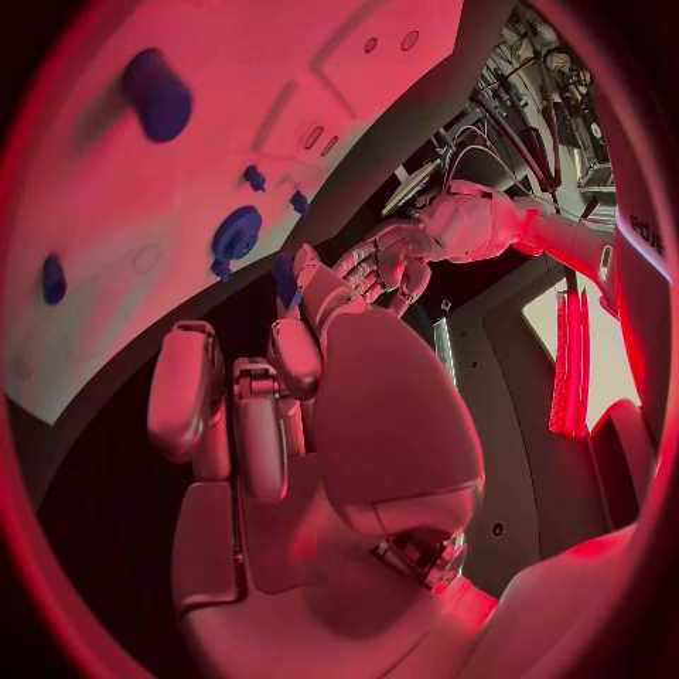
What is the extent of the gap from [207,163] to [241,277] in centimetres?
23.7

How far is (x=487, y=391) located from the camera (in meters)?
1.583

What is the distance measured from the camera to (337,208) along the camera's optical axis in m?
0.447

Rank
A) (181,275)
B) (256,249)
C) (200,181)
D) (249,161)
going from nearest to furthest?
(200,181), (249,161), (181,275), (256,249)

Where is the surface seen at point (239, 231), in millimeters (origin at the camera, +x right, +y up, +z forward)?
(-97, 88, 170)

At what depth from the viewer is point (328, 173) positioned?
246 millimetres

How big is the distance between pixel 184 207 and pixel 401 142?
431 millimetres

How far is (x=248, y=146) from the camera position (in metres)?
0.107

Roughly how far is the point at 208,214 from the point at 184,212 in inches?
1.08

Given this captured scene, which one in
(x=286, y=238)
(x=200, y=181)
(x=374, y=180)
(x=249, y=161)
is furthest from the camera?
(x=374, y=180)

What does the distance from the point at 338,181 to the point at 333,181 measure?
0.078 feet

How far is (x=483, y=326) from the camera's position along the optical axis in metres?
2.110

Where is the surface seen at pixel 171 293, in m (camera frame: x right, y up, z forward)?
(-0.170, 0.038, 0.155)

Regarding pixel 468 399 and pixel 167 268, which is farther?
pixel 468 399

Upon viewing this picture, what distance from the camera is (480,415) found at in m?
1.496

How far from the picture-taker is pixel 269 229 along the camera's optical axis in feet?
0.831

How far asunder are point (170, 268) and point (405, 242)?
25.0 centimetres

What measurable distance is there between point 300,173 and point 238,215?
90mm

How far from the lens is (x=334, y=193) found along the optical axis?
1.109ft

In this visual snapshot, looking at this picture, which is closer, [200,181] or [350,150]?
[200,181]

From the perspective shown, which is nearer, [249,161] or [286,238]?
[249,161]

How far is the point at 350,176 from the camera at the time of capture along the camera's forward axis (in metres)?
0.317

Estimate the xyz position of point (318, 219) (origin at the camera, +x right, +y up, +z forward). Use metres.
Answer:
(-0.036, 0.222, 0.413)
